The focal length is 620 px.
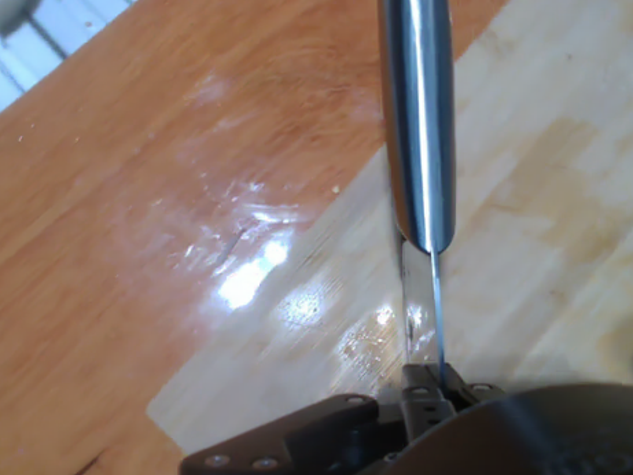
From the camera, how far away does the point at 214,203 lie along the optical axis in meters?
0.311

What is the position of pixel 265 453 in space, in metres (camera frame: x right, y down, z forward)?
(-0.009, 0.040, 0.116)

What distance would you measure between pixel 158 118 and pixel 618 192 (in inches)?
8.91

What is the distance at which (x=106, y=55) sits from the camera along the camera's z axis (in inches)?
12.78

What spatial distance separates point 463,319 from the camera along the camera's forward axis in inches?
11.08

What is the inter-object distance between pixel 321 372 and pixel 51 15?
232 mm

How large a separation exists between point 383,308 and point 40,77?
21.3cm

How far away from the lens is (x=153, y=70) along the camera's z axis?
323 mm

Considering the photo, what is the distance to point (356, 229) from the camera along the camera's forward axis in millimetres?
290

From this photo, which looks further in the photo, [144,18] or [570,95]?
[144,18]

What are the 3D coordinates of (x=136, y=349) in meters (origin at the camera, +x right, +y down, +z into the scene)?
(-0.087, 0.054, 0.301)

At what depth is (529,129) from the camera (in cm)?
29.3

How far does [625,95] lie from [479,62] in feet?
0.229

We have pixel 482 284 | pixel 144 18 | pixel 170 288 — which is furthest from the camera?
pixel 144 18

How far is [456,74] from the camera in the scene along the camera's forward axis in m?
0.298

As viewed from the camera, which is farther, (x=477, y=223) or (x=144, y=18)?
(x=144, y=18)

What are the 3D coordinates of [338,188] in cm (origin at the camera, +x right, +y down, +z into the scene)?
(1.1, -2.4, 30.9)

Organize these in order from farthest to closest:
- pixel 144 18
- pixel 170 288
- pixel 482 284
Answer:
pixel 144 18 → pixel 170 288 → pixel 482 284

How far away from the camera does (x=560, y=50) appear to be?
298mm

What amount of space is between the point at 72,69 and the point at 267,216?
0.421 feet

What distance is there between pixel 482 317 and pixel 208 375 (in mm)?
127

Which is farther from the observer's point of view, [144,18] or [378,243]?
[144,18]

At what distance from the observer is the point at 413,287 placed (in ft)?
0.935
